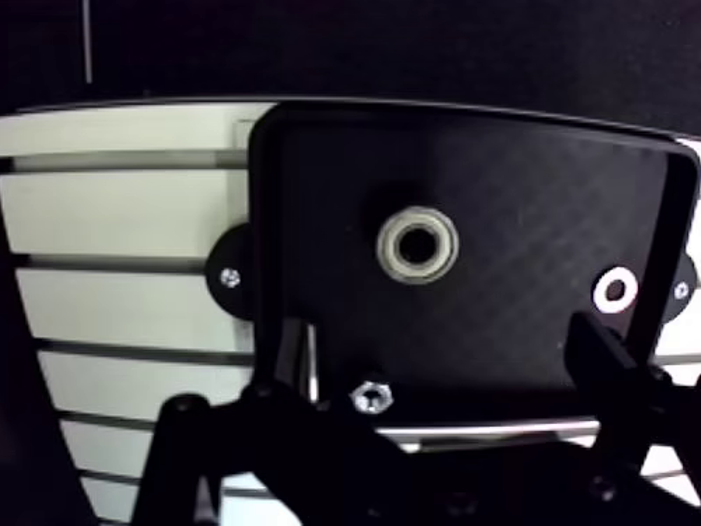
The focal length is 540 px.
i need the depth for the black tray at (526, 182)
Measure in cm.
about 22.1 cm
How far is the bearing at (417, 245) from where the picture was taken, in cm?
about 22.6 cm
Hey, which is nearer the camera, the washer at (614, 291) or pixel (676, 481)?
the washer at (614, 291)
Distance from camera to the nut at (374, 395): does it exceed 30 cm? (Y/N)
N
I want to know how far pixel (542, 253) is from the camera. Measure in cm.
about 23.3 cm
